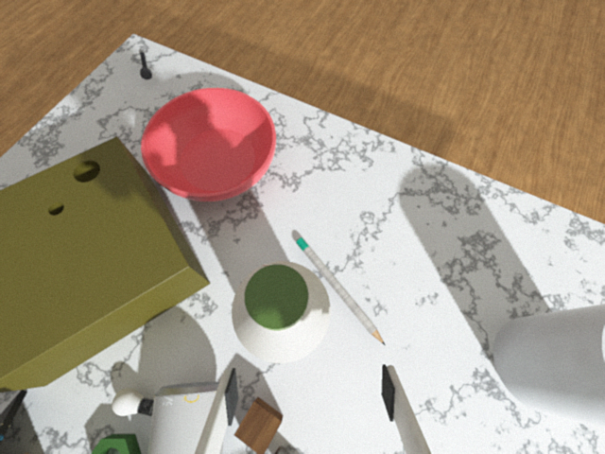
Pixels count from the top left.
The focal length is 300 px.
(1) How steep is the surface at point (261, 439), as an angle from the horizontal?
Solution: 0 degrees
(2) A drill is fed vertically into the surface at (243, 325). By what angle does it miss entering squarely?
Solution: 61 degrees
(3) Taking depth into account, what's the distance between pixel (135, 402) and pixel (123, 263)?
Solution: 11.5 cm
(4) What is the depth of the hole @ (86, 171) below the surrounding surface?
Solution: 1.8 cm
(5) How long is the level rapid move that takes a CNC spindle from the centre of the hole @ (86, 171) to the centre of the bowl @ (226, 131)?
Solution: 11.3 cm
